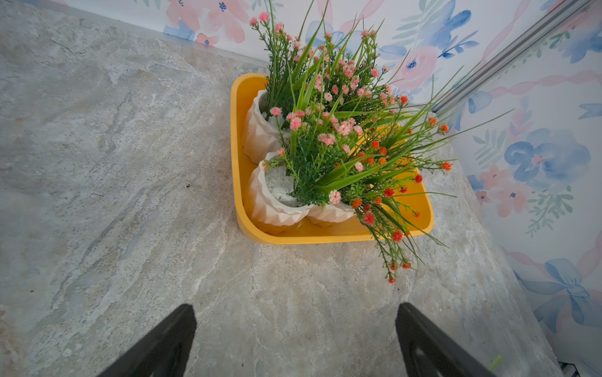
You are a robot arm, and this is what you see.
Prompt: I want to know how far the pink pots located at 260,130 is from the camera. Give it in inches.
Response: About 11.4 in

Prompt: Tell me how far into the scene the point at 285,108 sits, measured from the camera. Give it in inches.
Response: About 11.0 in

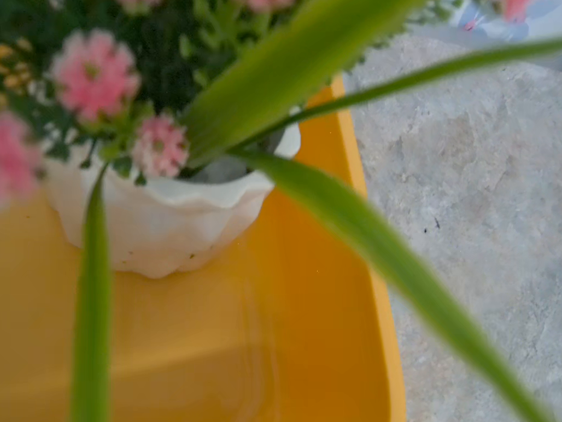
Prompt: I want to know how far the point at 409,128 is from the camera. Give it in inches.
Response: About 11.5 in

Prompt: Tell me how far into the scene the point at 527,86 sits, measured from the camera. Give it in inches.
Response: About 15.4 in

